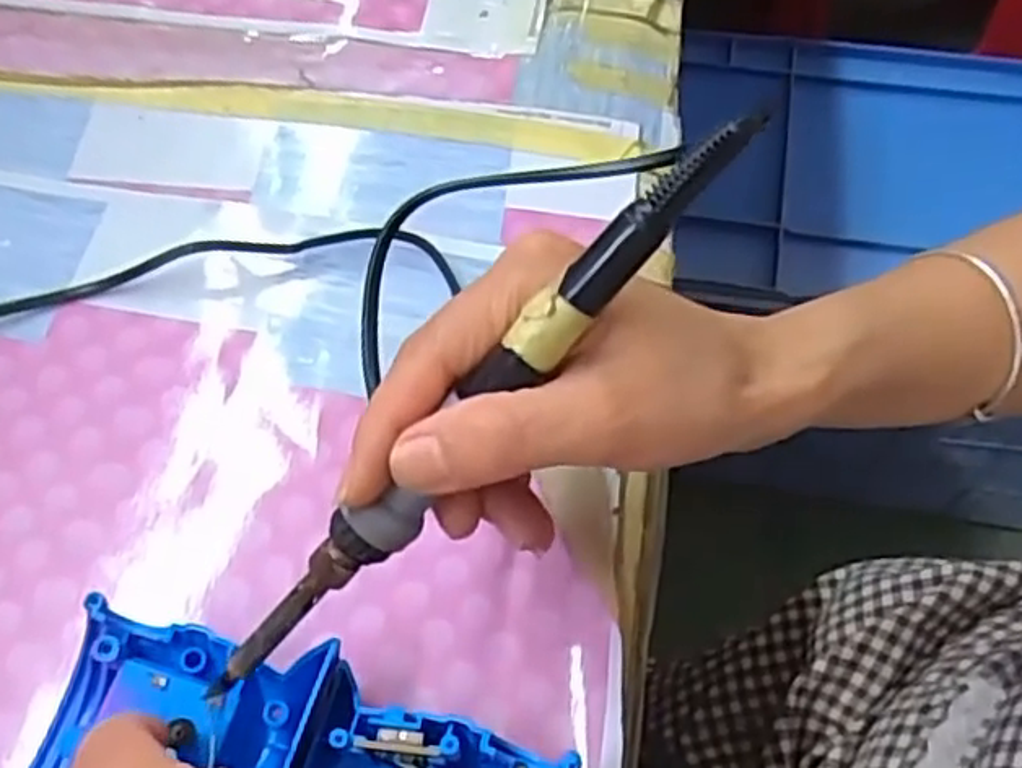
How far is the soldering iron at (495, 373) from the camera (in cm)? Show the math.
Opposite edges: (757, 111), (218, 696)
Actual size parallel to the image plane ≈ 20.7 cm
Apparent size = sqrt((757 - 218)^2 + (696 - 111)^2) = 795 px
Focal length ≈ 970 px
Distance = focal length * actual size / apparent size = 970 * 20.7 / 795 = 25.3 cm
